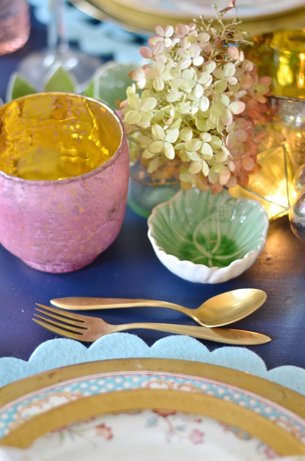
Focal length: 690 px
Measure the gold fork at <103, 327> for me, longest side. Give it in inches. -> 6.0 inches
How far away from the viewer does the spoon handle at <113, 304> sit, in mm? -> 458 millimetres
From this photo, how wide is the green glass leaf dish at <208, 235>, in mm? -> 85 millimetres
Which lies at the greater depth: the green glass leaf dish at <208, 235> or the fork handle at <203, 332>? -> the green glass leaf dish
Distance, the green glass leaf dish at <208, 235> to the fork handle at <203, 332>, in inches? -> 3.6 inches
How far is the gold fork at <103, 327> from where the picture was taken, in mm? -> 447 millimetres
